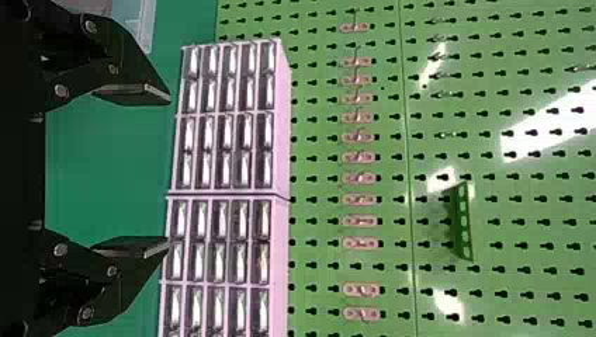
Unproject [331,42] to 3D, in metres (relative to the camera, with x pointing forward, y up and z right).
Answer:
(0.792, 0.337, 0.083)

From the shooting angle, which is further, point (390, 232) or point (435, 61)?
point (435, 61)

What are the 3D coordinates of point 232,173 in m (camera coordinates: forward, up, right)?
(0.596, -0.004, -0.130)

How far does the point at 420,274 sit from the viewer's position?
2.158ft

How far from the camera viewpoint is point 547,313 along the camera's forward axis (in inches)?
24.07

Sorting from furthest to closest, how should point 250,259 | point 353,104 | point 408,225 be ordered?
1. point 353,104
2. point 408,225
3. point 250,259

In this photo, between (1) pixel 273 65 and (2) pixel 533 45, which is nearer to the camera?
(1) pixel 273 65

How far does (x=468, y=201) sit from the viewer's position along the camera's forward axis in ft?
1.978

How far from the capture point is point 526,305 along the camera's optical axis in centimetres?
61.9

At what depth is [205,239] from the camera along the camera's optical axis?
575 mm

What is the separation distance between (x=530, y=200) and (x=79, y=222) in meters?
0.838

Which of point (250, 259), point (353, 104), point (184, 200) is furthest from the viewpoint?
point (353, 104)

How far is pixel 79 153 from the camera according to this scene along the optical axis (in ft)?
1.337

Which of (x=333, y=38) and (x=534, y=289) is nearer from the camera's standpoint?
(x=534, y=289)

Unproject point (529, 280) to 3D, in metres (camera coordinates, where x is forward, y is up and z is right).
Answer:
(0.627, -0.228, 0.480)

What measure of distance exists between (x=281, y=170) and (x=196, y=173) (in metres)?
0.173

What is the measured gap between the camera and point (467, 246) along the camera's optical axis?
2.006 ft

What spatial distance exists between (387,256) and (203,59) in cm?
59.0

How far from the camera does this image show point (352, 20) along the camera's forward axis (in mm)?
796

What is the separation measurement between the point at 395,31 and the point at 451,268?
591 mm

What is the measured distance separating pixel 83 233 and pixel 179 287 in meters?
0.217

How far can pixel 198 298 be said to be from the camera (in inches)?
21.99

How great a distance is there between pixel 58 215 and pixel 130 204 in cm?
13.0
